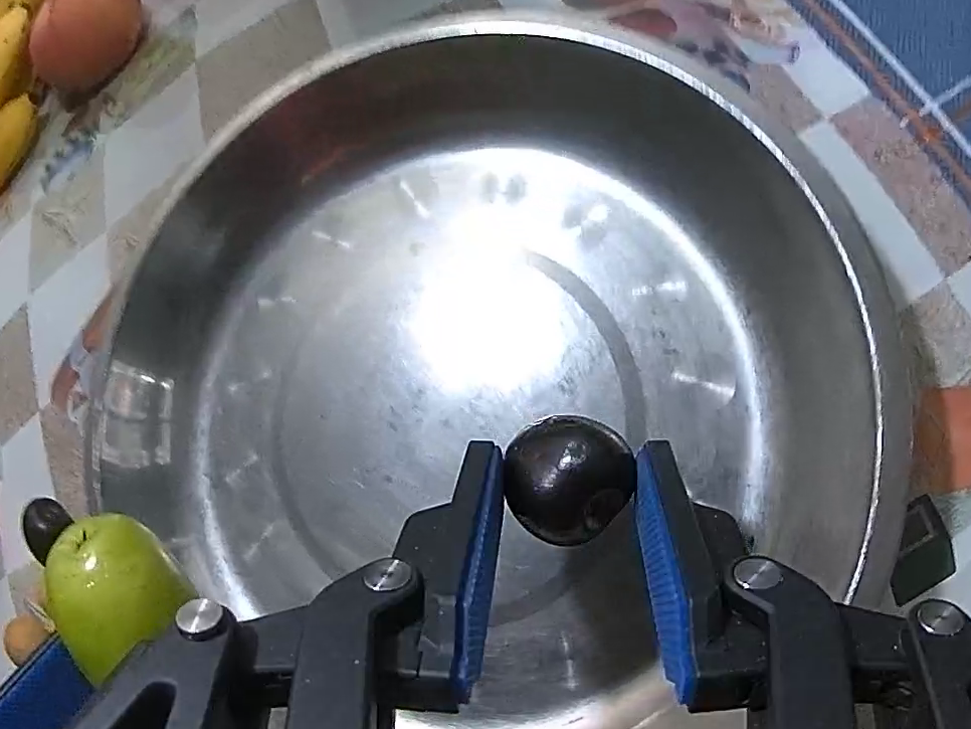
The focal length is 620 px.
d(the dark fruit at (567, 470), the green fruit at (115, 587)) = 9.7 cm
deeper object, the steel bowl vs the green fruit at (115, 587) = the steel bowl
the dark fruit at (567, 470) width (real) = 2.6 cm
